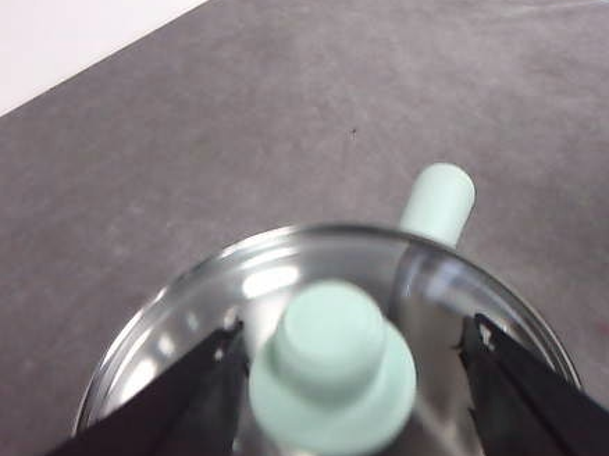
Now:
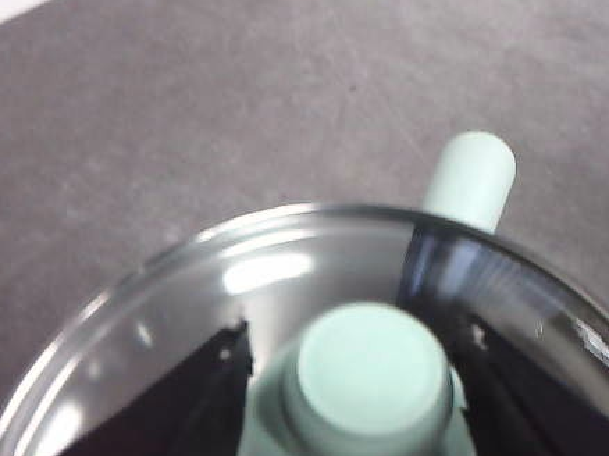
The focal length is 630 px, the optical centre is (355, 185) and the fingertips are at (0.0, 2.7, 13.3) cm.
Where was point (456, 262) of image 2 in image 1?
[414, 265]
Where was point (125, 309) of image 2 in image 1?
[159, 319]
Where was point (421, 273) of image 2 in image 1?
[393, 278]
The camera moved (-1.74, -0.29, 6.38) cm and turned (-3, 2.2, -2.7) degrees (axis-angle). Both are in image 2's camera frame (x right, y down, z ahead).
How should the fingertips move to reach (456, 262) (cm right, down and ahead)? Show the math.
Match in image 1: (414, 265)
Lens distortion: small
Without the rotation = (414, 265) rotated by (3, -2.2, 2.7) degrees = (386, 234)
Parallax in x = 386 - 456 = -70 px
Pixels from centre = 386 - 355 = 31 px
Depth = (focal length * move right - pixels from centre * move ahead) / parallax = (630 * (-1.74) - 31 * 6.38) / (-70) = (-1096.2 - 197.78) / (-70) = -1293.98 / (-70) = 18.5 cm
Right of the camera = (x - centre x) * depth / focal length = (456 - 355) * 18.5 / 630 = 3.0 cm
Down from the camera = (y - centre y) * depth / focal length = (262 - 185) * 18.5 / 630 = 2.3 cm
Offset = (right, down, depth) - fingertips = (3.0, 2.3, 18.5) - (0.0, 2.7, 13.3) = (3.0, -0.4, 5.2) cm
Is that point where the fingertips would close? no
